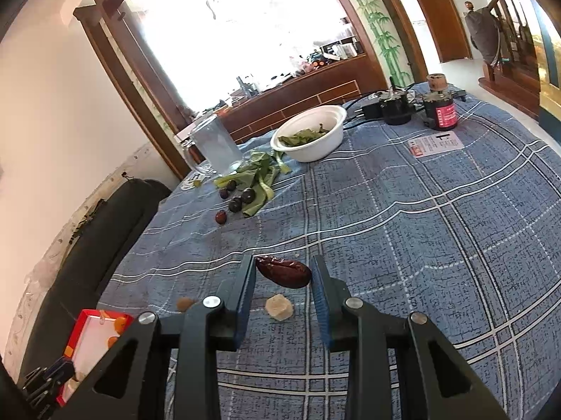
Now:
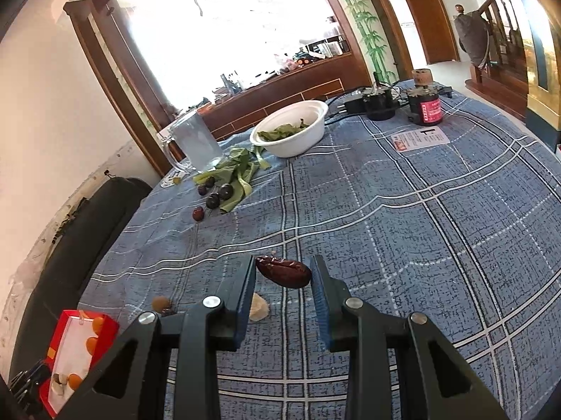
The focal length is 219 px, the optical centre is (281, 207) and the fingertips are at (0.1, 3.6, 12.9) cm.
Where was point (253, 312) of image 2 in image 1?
[278, 312]
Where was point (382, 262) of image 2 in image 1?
[400, 266]
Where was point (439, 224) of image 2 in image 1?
[453, 229]
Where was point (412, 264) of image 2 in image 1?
[427, 267]
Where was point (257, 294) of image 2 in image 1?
[282, 295]
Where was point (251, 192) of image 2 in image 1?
[274, 196]
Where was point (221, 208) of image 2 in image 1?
[243, 212]
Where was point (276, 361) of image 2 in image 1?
[299, 358]
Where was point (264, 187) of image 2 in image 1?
[286, 192]
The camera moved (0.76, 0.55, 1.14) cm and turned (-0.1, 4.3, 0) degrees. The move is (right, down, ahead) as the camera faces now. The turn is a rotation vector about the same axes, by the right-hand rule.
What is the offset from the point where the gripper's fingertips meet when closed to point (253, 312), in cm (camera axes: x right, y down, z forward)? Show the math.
Same point in image 1: (278, 312)
Lens distortion: small
Corrected for the turn = (278, 312) rotated by (0.1, -4.3, 0) degrees = (262, 312)
Parallax in x = 262 − 253 = 9 px, too small to triangulate
Estimated depth ≈ 16.7 cm
Right of the camera ≈ -2.3 cm
Down from the camera ≈ 8.8 cm
Offset = (right, down, depth) − fingertips = (-2.3, 8.8, 16.7) − (0.1, 3.6, 12.9) = (-2.4, 5.2, 3.8) cm
Is that point where the fingertips would close? no
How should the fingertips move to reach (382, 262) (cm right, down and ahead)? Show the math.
Same point in image 1: (400, 266)
Lens distortion: too large to triangulate
Estimated depth ≈ 16.3 cm
Right of the camera ≈ 8.4 cm
Down from the camera ≈ 4.6 cm
Offset = (right, down, depth) − fingertips = (8.4, 4.6, 16.3) − (0.1, 3.6, 12.9) = (8.3, 1.0, 3.4) cm
Is that point where the fingertips would close? no
